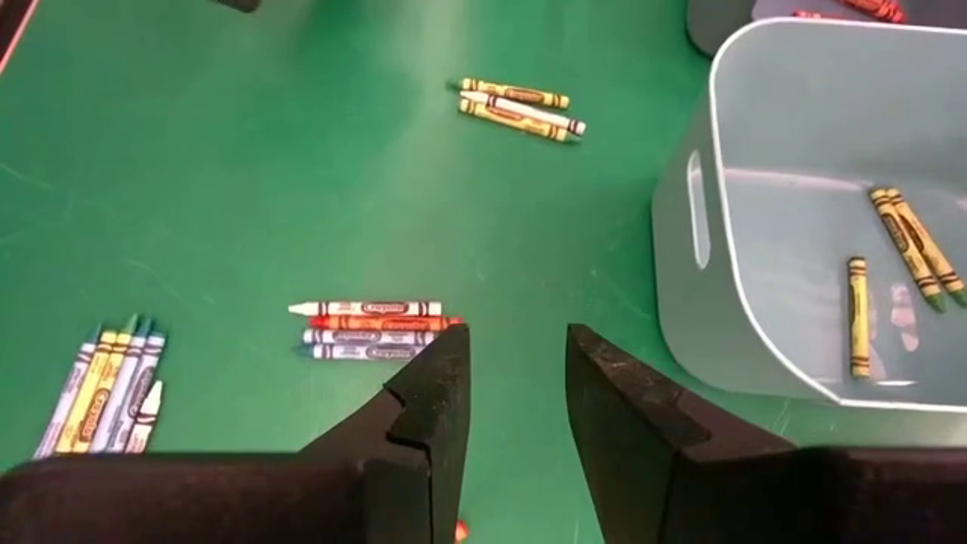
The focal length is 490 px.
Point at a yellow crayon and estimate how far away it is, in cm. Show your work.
Pixel: (928, 286)
Edges: (873, 190), (943, 310)
Span in the image = √((943 − 873)² + (310 − 190)²) = 139 px
Physical span ≈ 8.9 cm
Depth = focal length × physical span / span in the image = 490 × 8.9 / 139 = 31.4 cm
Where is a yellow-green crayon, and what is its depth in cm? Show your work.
Pixel: (857, 263)
Edges: (857, 257), (861, 376)
Span in the image = √((861 − 857)² + (376 − 257)²) = 119 px
Physical span ≈ 7.8 cm
Depth = focal length × physical span / span in the image = 490 × 7.8 / 119 = 32.1 cm
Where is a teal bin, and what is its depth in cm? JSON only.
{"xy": [831, 118], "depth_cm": 29.8}
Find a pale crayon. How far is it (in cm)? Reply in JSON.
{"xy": [82, 361], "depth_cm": 28.1}
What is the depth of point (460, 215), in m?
0.33
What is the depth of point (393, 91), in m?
0.36
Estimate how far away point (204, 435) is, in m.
0.28
